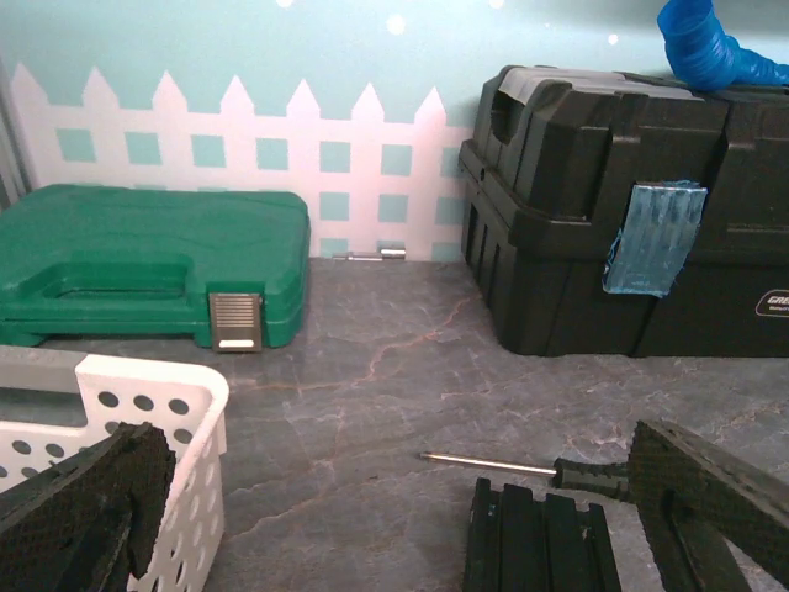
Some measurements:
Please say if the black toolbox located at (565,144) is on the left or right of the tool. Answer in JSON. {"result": "right"}
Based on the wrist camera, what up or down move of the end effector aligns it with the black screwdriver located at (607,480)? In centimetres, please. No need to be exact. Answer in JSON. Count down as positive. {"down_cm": 13}
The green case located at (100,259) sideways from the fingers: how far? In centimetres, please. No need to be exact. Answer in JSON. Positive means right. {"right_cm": -22}
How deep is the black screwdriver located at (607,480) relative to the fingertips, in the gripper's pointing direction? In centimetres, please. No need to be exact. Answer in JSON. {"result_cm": 12}
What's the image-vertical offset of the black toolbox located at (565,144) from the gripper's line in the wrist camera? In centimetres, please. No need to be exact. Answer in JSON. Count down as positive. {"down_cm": -3}
